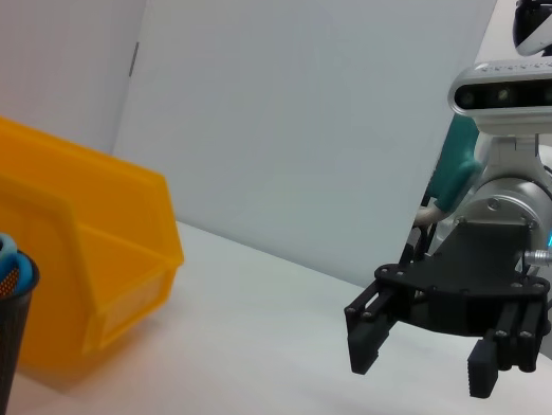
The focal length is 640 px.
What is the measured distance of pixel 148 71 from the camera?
0.826 metres

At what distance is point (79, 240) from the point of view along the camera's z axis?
1.264 ft

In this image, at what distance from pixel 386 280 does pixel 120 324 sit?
0.598ft

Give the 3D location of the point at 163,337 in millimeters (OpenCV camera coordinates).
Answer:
(-90, 103, 511)

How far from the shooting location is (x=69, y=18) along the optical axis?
654mm

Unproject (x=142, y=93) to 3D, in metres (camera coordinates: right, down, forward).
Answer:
(-0.173, -0.147, 0.833)

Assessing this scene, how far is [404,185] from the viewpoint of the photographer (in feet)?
2.584

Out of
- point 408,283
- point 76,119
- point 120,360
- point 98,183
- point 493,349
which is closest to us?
point 493,349

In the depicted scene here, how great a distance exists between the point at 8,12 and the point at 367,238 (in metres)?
0.471

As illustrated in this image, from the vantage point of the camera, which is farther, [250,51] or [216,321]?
[250,51]

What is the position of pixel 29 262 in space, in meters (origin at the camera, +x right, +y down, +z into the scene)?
(-0.117, 0.026, 0.307)

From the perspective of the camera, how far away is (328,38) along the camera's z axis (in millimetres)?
775

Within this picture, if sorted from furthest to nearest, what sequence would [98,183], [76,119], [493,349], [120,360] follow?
1. [76,119]
2. [98,183]
3. [120,360]
4. [493,349]

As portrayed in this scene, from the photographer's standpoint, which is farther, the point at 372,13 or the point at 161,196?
the point at 372,13

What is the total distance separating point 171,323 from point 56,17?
1.062 feet

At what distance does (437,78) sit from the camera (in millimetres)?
761

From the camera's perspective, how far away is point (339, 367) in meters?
0.555

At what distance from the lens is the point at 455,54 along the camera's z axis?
0.753 meters

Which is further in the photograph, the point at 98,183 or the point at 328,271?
the point at 328,271

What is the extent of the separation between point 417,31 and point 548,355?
57.92 inches

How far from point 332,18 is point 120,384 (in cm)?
51.4

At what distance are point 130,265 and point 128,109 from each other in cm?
38.2

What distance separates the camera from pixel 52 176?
521 millimetres
